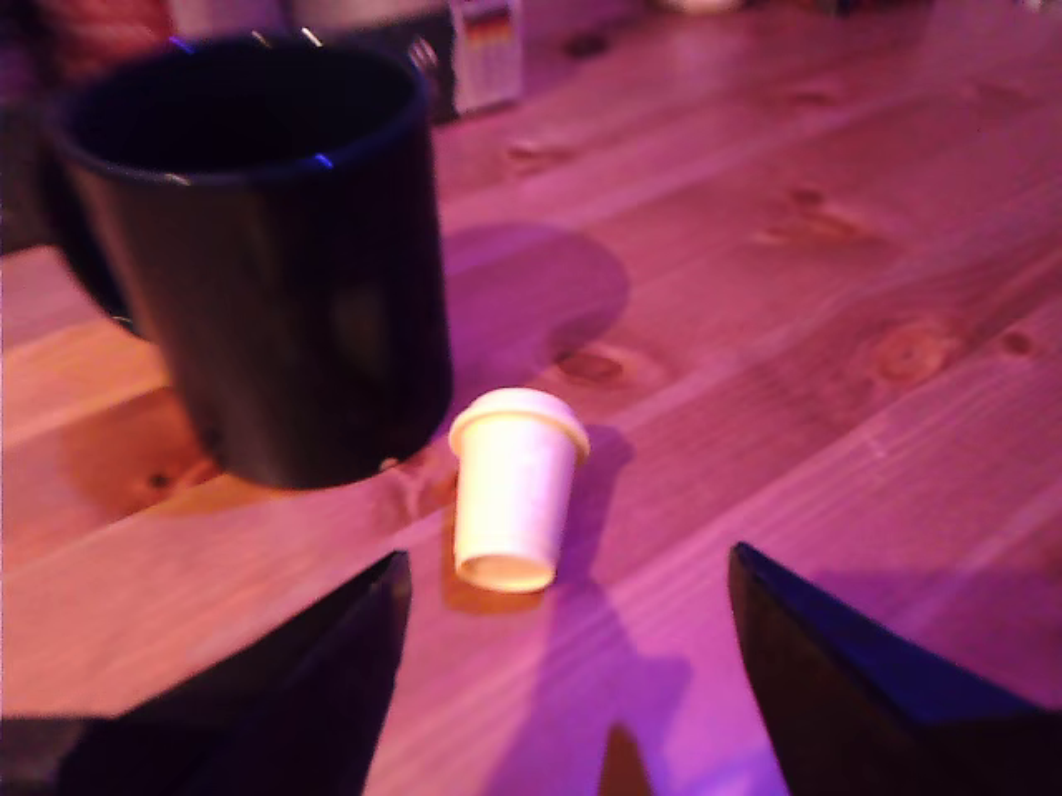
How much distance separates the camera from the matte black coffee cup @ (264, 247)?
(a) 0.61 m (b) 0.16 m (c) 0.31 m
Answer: (b)
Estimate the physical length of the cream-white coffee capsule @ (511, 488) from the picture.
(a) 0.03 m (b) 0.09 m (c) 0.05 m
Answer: (c)
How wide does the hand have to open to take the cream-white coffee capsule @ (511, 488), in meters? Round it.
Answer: 0.03 m
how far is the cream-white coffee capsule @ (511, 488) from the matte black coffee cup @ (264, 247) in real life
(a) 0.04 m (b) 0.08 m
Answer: (b)
